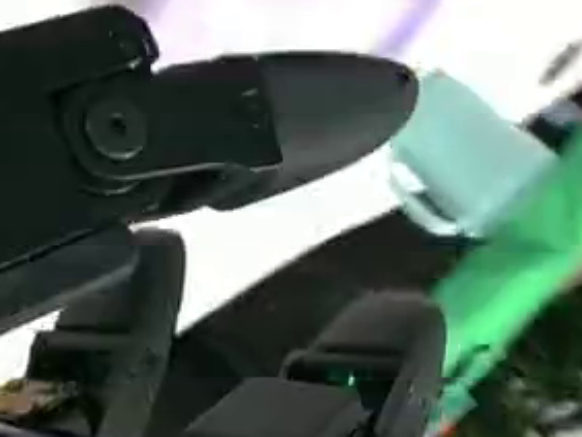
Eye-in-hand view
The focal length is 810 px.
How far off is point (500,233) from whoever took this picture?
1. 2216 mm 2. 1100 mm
2
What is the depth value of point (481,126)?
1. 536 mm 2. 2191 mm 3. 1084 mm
1
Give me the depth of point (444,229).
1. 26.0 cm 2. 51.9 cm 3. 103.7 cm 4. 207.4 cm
2
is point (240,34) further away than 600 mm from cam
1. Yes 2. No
2
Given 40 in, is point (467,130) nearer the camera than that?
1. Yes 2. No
1
